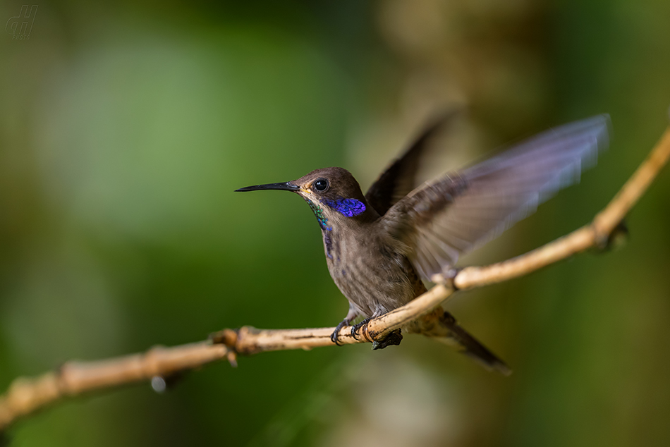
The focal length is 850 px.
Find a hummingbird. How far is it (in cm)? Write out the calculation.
Position in the image: (434, 219)
Edges: (329, 267), (606, 140)
Span in pixels = √((606 - 329)² + (267 - 140)²) = 305 px
Real span ≈ 6.6 cm
Depth = focal length · real span / span in pixels = 850 · 6.6 / 305 = 18.4 cm
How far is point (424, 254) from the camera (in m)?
0.190
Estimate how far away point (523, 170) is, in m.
0.163
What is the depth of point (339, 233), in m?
0.194
